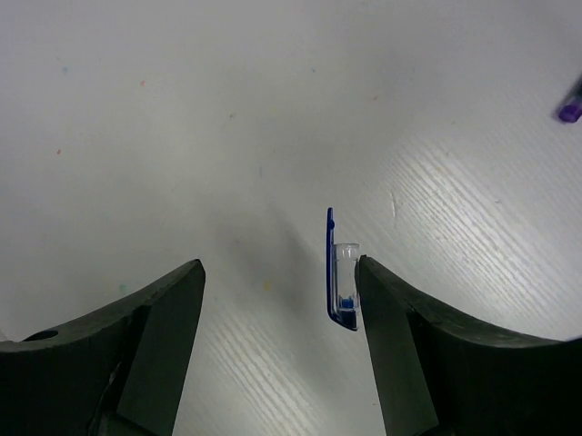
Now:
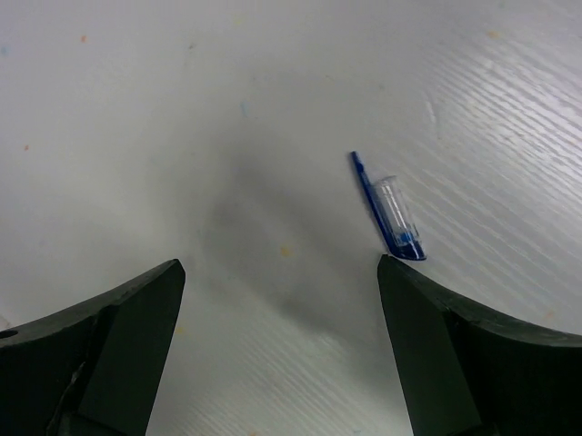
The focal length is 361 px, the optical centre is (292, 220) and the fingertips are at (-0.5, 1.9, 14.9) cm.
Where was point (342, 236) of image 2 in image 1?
[309, 282]
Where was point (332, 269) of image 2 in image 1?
[297, 306]
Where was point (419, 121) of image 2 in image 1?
[384, 212]
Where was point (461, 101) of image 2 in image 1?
[413, 206]
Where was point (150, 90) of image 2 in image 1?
[190, 139]
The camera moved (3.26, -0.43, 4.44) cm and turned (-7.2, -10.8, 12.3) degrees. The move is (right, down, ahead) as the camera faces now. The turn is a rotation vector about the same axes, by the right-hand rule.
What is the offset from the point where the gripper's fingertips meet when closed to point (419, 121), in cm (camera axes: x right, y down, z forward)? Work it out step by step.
In image 1: (384, 212)
Lens distortion: small
With the camera's turn undone = (384, 212) rotated by (7.2, 10.8, -12.3) degrees = (453, 135)
Disparity in x = 453 - 419 = 34 px
Pixels from centre = 453 - 292 = 161 px
Depth = (focal length * move right - pixels from centre * move ahead) / disparity = (361 * 3.26 - 161 * 4.44) / 34 = (1176.86 - 714.84) / 34 = 462.02 / 34 = 13.6 cm
Right of the camera = (x - centre x) * depth / focal length = (419 - 292) * 13.6 / 361 = 4.8 cm
Down from the camera = (y - centre y) * depth / focal length = (121 - 220) * 13.6 / 361 = -3.7 cm
Offset = (right, down, depth) - fingertips = (4.8, -3.7, 13.6) - (-0.5, 1.9, 14.9) = (5.3, -5.6, -1.3) cm
If I closed now, would that point be between the fingertips? no
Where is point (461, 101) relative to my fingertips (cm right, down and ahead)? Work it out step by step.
In image 1: (413, 206)
Lens distortion: small
With the camera's turn undone = (413, 206) rotated by (7.2, 10.8, -12.3) degrees = (486, 121)
Disparity in x = 486 - 461 = 25 px
Pixels from centre = 486 - 292 = 194 px
Depth = (focal length * move right - pixels from centre * move ahead) / disparity = (361 * 3.26 - 194 * 4.44) / 25 = (1176.86 - 861.36) / 25 = 315.5 / 25 = 12.6 cm
Right of the camera = (x - centre x) * depth / focal length = (461 - 292) * 12.6 / 361 = 5.9 cm
Down from the camera = (y - centre y) * depth / focal length = (101 - 220) * 12.6 / 361 = -4.2 cm
Offset = (right, down, depth) - fingertips = (5.9, -4.2, 12.6) - (-0.5, 1.9, 14.9) = (6.4, -6.1, -2.3) cm
If I closed now, would that point be between the fingertips? no
